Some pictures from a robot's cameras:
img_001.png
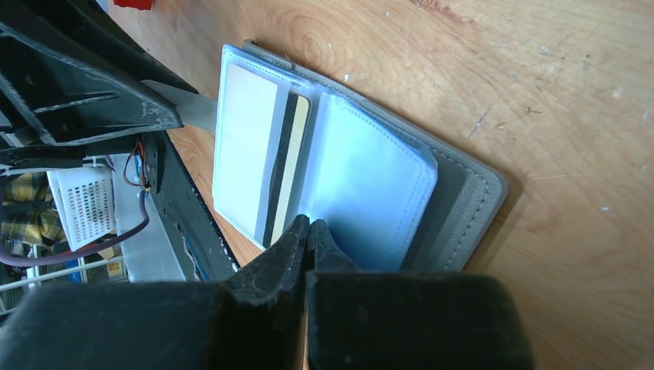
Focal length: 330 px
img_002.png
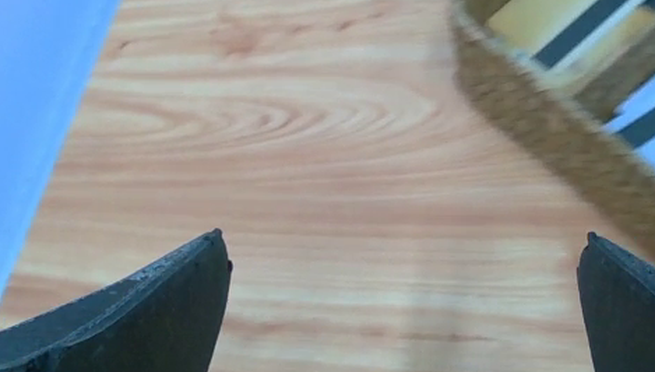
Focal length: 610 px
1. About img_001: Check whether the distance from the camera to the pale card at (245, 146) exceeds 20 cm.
no
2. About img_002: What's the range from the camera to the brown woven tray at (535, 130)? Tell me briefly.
Approximately 27.2 cm.
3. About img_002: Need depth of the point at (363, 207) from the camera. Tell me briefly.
31.9 cm or so.
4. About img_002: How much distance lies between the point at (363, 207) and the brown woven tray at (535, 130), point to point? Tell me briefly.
Roughly 9.8 cm.
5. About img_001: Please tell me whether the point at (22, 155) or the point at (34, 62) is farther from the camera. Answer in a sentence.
I'd go with the point at (22, 155).
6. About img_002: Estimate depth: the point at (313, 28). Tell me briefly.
Approximately 38.6 cm.
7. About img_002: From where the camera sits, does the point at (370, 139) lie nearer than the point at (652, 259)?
no
